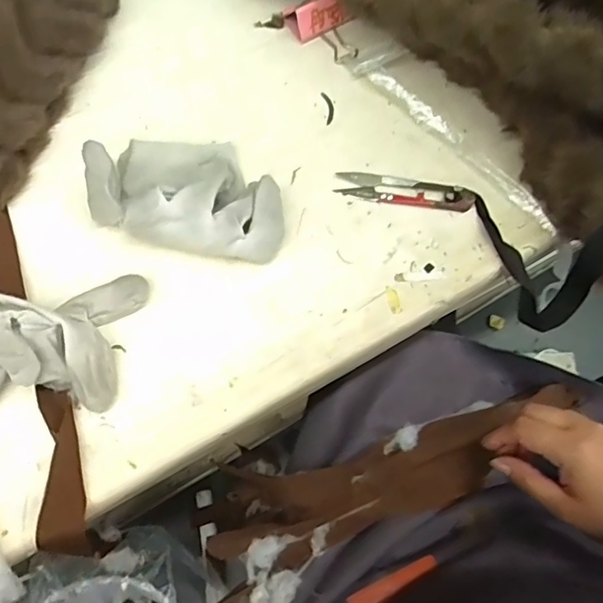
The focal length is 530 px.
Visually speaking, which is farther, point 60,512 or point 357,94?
point 357,94

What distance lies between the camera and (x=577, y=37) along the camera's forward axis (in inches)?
12.62

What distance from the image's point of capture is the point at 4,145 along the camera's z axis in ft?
1.209

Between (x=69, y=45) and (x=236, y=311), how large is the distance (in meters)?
0.237

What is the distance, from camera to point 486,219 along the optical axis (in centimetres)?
38.2

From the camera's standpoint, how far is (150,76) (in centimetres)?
42.4

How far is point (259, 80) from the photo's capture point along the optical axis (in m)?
0.427

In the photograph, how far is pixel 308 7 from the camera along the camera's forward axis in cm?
42.1

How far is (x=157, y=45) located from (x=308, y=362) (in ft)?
0.946

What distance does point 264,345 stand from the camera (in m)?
0.352

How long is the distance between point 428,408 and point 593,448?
0.126 m

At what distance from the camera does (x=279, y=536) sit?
42.1cm

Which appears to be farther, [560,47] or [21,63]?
[21,63]

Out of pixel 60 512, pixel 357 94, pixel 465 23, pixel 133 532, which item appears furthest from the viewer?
pixel 133 532

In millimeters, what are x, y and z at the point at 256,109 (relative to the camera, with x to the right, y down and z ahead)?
(-35, -151, 419)

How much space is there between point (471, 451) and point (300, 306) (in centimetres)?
20.1

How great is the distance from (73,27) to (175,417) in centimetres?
29.7

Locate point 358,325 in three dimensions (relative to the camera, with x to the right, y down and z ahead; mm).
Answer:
(39, 17, 362)

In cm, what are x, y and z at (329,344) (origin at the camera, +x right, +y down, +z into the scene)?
(1.9, 2.9, 35.4)

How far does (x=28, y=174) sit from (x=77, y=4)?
133 millimetres

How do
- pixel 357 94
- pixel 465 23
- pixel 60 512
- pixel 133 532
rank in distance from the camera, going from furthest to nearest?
pixel 133 532
pixel 357 94
pixel 465 23
pixel 60 512

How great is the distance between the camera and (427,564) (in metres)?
0.374

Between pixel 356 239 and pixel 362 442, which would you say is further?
pixel 362 442
